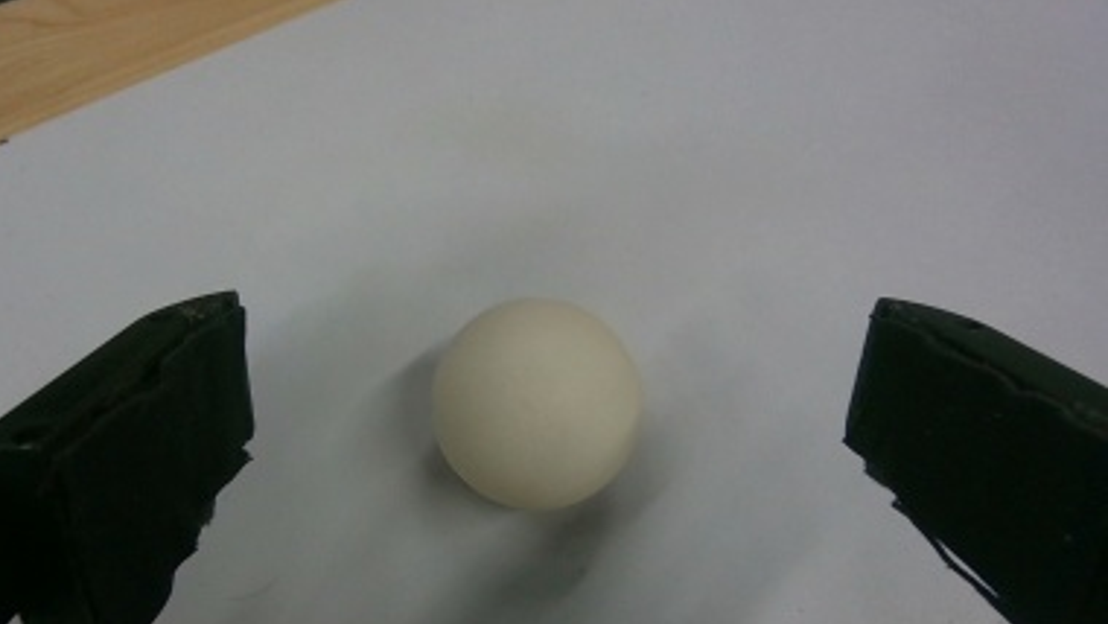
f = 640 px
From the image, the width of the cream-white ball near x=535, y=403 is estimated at 1.5 inches.
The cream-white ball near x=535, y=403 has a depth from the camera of 4.2 inches.
